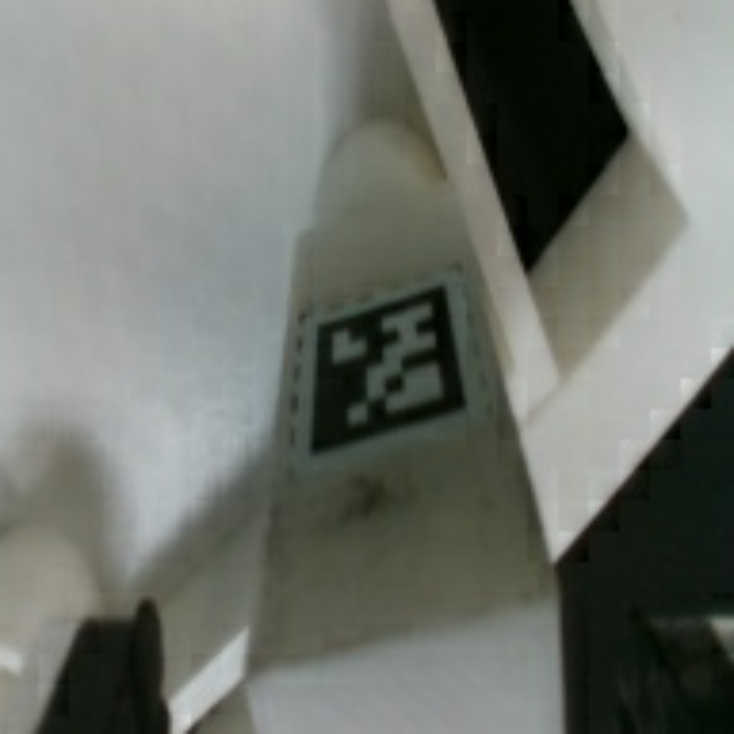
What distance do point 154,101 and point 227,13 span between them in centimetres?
2.0

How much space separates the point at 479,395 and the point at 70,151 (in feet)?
0.335

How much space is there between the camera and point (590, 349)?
0.397 ft

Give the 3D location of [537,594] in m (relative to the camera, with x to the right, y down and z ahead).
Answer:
(0.017, 0.013, 0.062)

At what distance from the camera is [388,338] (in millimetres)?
91

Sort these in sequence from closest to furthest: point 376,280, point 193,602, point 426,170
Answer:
point 376,280 → point 426,170 → point 193,602

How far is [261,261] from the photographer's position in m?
0.142

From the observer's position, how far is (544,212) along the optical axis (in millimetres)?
138

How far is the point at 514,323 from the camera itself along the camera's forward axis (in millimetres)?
117

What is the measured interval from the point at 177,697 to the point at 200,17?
0.092 m

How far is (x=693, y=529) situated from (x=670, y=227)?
76 millimetres

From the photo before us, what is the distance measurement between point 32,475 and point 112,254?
1.77 inches

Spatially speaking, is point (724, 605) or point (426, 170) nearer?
point (426, 170)

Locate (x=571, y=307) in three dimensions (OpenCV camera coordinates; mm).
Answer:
(41, -7, 123)

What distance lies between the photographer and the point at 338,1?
0.126 m

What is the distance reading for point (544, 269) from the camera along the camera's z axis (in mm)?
130

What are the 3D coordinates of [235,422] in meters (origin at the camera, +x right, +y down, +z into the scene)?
(-0.034, 0.008, 0.155)

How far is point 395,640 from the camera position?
0.208 ft

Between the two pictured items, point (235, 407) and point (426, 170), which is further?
point (235, 407)

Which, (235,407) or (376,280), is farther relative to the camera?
(235,407)

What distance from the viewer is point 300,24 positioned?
0.127 m

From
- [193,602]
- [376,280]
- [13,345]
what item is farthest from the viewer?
[193,602]

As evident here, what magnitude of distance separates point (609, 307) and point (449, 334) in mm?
47
